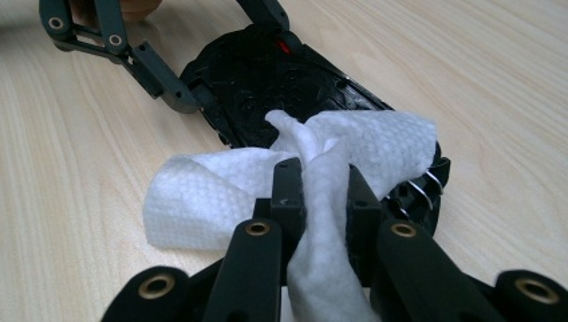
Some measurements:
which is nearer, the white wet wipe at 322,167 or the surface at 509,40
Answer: white wet wipe at 322,167
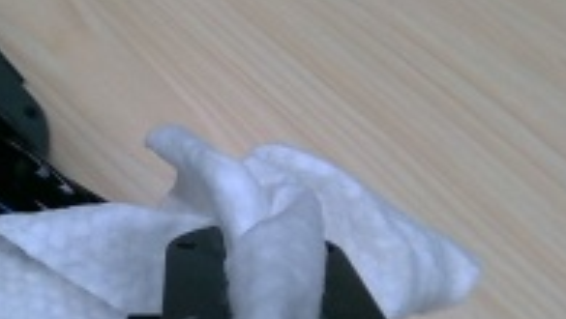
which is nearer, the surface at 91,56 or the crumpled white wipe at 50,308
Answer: crumpled white wipe at 50,308
